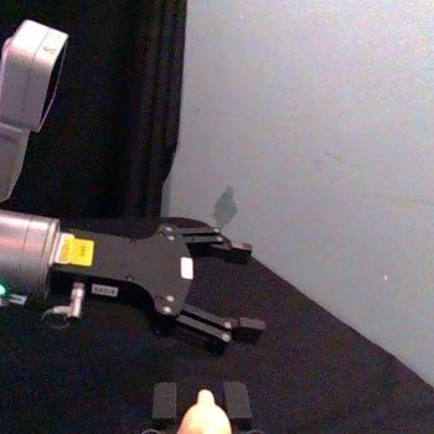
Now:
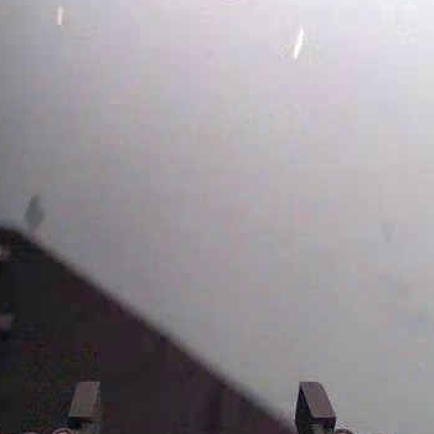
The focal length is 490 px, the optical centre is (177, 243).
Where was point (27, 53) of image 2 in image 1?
[233, 39]
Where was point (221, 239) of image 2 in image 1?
out of view
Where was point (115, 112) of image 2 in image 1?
[343, 95]
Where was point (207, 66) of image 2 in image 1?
out of view
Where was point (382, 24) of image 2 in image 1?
out of view
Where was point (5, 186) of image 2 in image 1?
[192, 179]
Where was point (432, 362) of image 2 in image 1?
out of view
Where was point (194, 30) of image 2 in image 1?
out of view
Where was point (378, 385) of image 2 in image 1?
out of view
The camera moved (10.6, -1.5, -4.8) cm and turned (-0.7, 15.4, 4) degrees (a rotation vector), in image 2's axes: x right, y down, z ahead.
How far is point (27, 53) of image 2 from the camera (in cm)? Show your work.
Match in image 1: (233, 39)
Lens distortion: small
Without the rotation = (233, 39) rotated by (0.7, -15.4, -4) degrees = (86, 31)
Shift in x = 86 - 27 = 59 px
Pixels from centre = 86 - 177 = -91 px
Depth = (focal length * move right - pixels from centre * move ahead) / shift = (490 * 10.6 - (-91) * (-4.8)) / 59 = (5194 - 436.8) / 59 = 4757.2 / 59 = 80.6 cm
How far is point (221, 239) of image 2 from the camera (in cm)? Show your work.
Match in image 1: out of view, so can't triangulate
Estimated depth ≈ 54.5 cm
